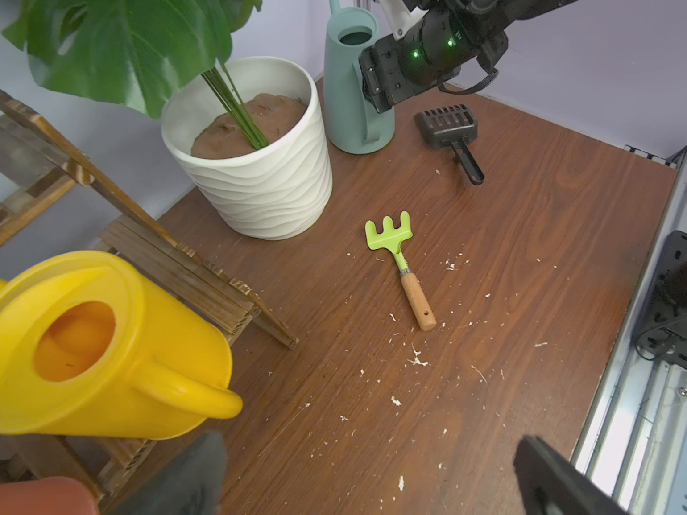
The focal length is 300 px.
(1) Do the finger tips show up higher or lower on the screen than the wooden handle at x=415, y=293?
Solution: lower
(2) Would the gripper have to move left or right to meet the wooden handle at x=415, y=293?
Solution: right
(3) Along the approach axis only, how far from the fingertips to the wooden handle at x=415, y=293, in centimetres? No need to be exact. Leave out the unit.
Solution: 32
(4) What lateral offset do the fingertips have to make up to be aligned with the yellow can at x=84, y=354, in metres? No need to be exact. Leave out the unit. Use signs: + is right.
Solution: -0.16
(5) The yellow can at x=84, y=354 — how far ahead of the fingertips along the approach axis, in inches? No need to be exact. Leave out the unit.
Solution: 3
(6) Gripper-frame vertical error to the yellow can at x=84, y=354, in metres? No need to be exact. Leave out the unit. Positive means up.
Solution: -0.03
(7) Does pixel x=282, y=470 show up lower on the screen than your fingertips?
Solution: yes
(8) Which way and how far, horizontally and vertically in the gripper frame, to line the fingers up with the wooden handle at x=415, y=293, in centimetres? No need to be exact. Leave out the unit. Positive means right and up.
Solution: (7, -15)
